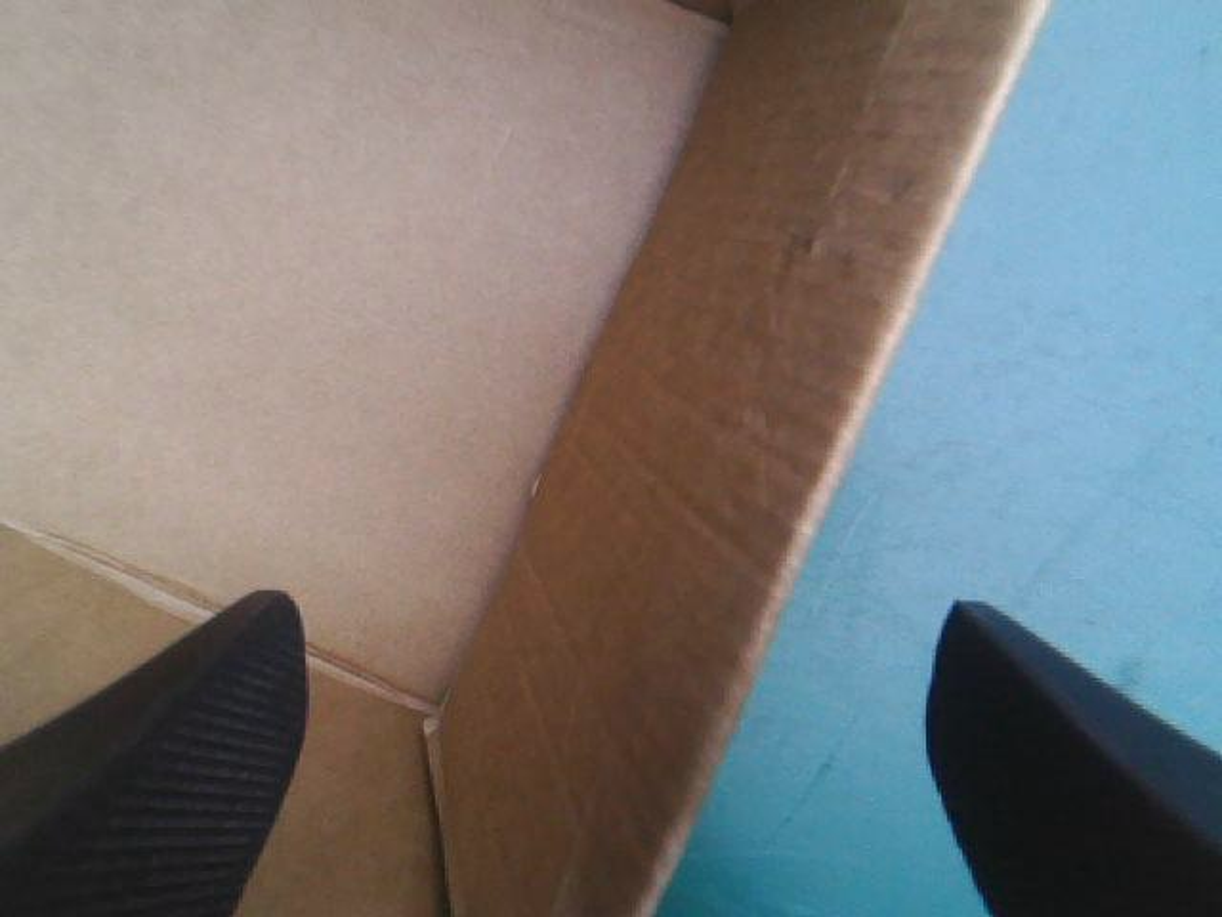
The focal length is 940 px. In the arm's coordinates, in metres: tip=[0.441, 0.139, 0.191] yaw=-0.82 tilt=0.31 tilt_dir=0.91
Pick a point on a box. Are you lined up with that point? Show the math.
Box: at (579, 711)
Spot straight below the gripper: (624, 621)
Gap right in the picture ~ -0.007 m
Gap up in the picture ~ -0.017 m
Picture right, in the arm's axes = (cos(yaw), sin(yaw)) = (cos(-0.82), sin(-0.82)) = (0.682, -0.731)
Picture up, in the arm's axes = (-sin(yaw), cos(yaw)) = (0.731, 0.682)
Move = gap right * picture right + gap up * picture up = -0.007 * (0.682, -0.731) + (-0.017) * (0.731, 0.682) = (-0.017, -0.006) m
Target = tip + move = (0.441, 0.139) + (-0.017, -0.006) = (0.424, 0.133) m
Length of the move = sqrt((-0.017)**2 + (-0.006)**2) = 0.018 m
Lined up (within 0.02 m)? 0.018 < 0.02, so yes
